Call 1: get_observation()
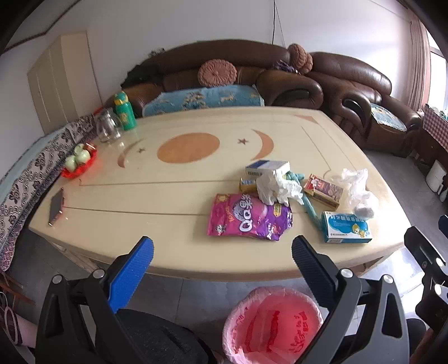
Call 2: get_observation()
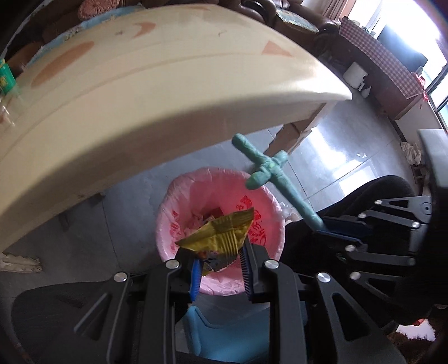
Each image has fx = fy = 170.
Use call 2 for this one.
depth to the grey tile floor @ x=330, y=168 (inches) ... 30.7
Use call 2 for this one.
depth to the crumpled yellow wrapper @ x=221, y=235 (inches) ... 3.6
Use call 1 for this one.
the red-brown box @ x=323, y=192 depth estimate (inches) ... 13.0
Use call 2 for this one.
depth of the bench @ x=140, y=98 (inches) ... 6.4
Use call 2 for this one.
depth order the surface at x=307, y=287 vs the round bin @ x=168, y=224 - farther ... round bin @ x=168, y=224
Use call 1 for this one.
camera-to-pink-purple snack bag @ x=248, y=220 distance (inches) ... 11.8
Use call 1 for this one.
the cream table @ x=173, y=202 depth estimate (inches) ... 14.8
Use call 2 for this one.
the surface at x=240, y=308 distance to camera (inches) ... 19.5
